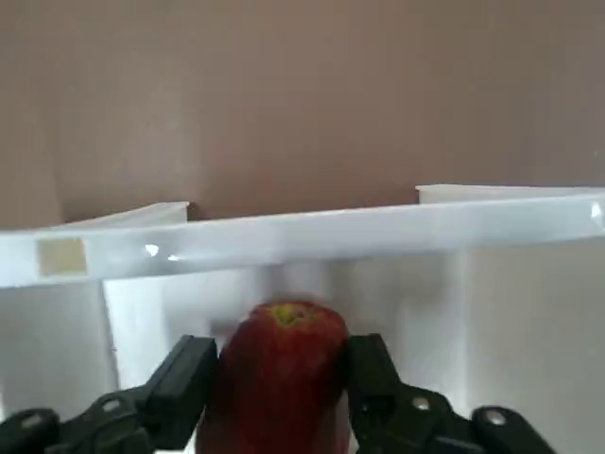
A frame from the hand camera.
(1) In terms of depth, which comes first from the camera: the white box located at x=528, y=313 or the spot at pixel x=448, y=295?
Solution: The white box located at x=528, y=313.
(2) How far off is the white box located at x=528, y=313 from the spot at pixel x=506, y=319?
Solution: Approx. 0.017 m.
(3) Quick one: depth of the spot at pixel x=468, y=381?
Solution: Approx. 0.214 m.
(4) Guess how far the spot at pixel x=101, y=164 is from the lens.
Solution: Approx. 0.178 m.
